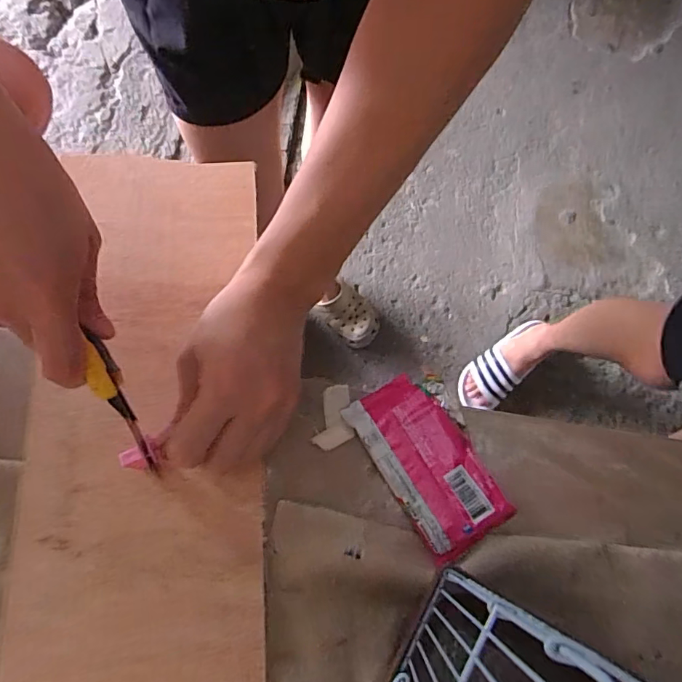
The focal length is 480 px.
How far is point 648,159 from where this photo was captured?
135.5cm

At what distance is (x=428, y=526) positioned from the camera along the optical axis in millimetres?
296

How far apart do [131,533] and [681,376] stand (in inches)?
23.02

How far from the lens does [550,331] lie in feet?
3.30

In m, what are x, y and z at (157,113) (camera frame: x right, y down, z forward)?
(-0.503, -0.624, 1.329)

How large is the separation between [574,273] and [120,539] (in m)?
1.18

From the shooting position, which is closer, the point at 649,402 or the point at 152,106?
the point at 649,402

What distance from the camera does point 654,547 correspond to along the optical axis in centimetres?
30.1

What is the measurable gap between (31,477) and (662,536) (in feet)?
1.30

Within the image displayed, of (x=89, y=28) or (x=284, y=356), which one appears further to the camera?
(x=89, y=28)

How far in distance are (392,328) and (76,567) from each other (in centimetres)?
92.2

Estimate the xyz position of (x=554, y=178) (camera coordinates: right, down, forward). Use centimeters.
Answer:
(56.8, -43.2, 129.1)

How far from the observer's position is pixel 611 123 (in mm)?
1368

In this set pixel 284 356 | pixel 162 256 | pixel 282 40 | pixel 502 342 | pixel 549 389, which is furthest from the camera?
pixel 549 389

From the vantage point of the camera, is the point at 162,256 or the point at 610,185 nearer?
the point at 162,256

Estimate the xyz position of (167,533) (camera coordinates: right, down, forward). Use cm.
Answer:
(-10.7, 11.9, 29.9)

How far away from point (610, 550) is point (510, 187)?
1149 millimetres

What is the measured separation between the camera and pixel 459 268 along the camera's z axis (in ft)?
3.98

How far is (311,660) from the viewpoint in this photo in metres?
0.29

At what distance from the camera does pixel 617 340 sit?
723 mm

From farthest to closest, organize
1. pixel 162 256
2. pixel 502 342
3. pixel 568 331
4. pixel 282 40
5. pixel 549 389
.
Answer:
pixel 549 389 → pixel 502 342 → pixel 568 331 → pixel 282 40 → pixel 162 256

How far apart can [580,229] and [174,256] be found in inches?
45.85

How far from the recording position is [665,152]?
1.39m
